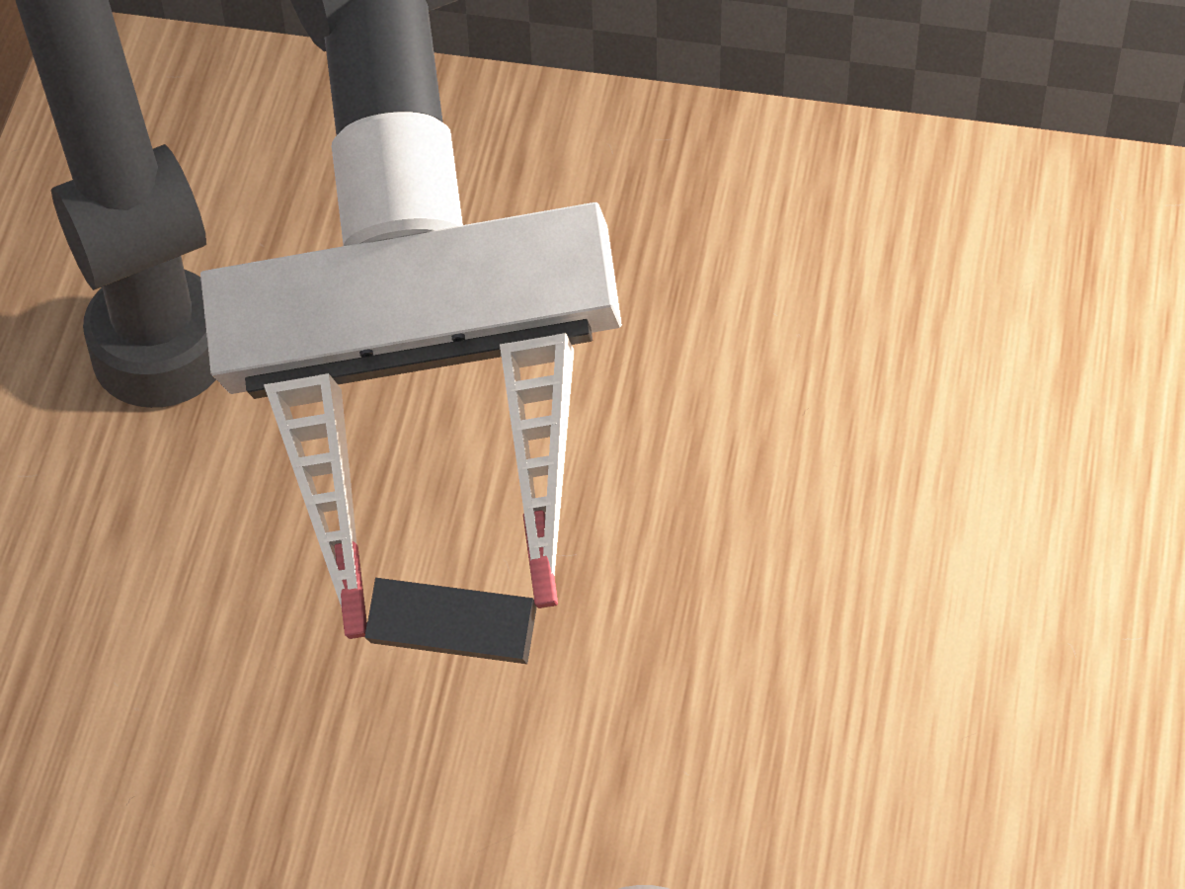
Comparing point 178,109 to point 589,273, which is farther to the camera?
point 178,109

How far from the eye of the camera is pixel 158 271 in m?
1.366

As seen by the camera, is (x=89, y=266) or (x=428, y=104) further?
(x=89, y=266)

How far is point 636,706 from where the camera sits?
1321 millimetres

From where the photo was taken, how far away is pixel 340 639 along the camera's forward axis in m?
1.346

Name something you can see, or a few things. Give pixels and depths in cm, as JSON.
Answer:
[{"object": "block", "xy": [451, 620], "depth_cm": 102.3}]

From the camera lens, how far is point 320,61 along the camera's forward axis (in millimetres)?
1561

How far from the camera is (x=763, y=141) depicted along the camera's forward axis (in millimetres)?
1521

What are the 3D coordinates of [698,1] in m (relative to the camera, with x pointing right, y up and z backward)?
(0.055, 0.228, -1.493)

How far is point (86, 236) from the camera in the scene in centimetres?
132.7

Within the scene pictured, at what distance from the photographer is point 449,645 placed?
1021 mm

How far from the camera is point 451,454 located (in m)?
1.406

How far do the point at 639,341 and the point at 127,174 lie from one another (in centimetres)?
27.5

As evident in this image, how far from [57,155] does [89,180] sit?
212mm

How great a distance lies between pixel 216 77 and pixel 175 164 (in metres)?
0.224

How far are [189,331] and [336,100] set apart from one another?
35.9 centimetres

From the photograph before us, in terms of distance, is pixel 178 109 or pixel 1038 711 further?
pixel 178 109

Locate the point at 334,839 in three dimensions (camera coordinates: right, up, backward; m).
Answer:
(-0.115, -0.175, -1.285)
